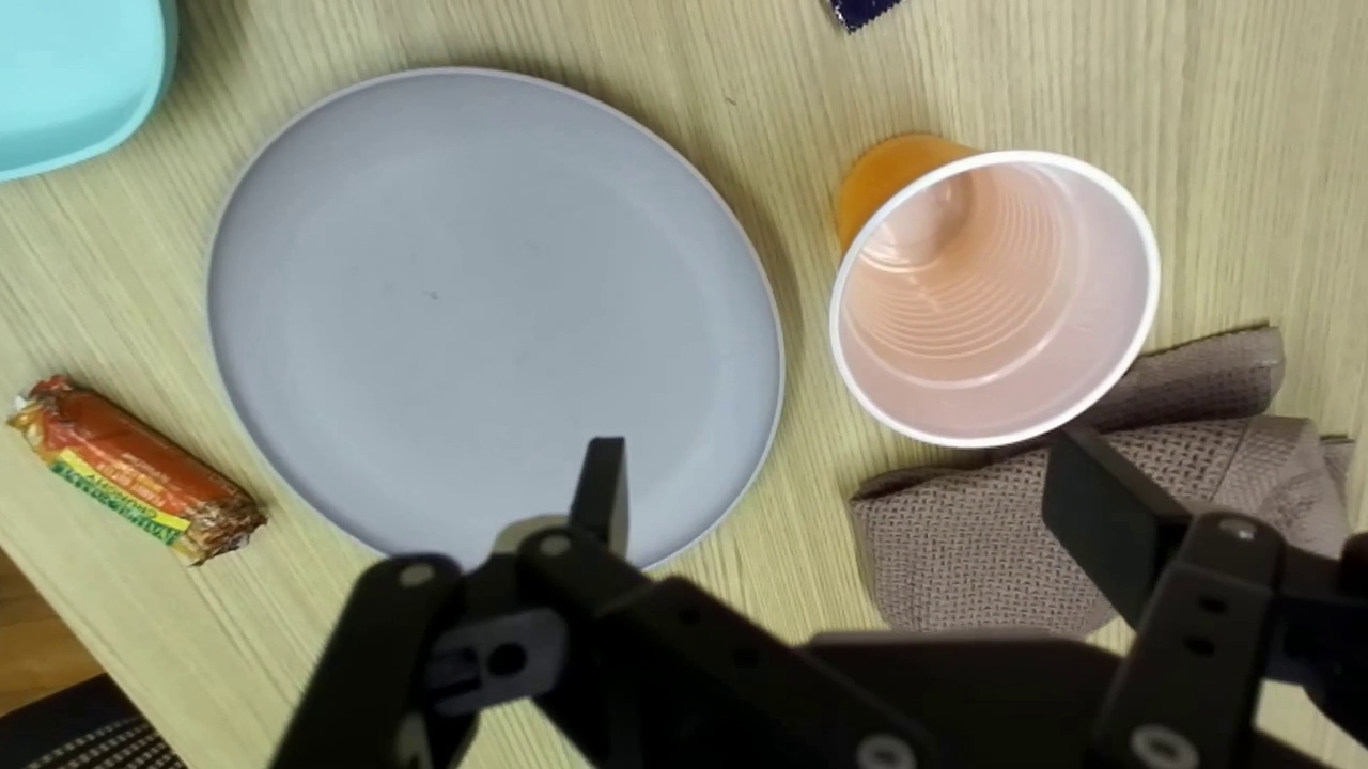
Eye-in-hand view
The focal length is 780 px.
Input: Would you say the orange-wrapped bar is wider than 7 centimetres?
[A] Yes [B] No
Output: [B] No
